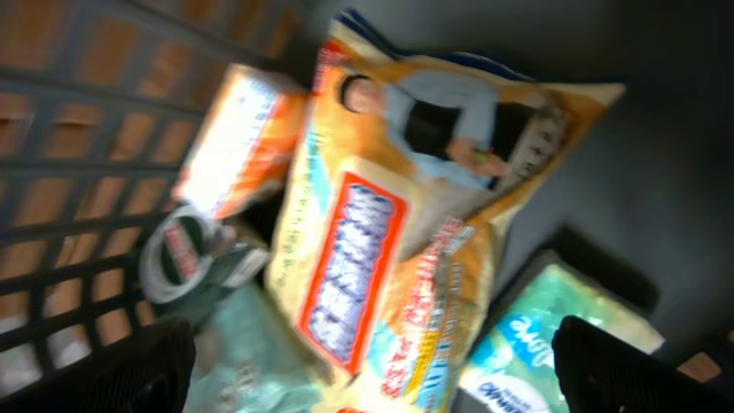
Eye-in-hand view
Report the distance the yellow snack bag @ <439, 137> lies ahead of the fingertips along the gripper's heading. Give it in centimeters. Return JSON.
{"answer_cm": 6.8}
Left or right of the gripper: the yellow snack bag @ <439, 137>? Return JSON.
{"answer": "right"}
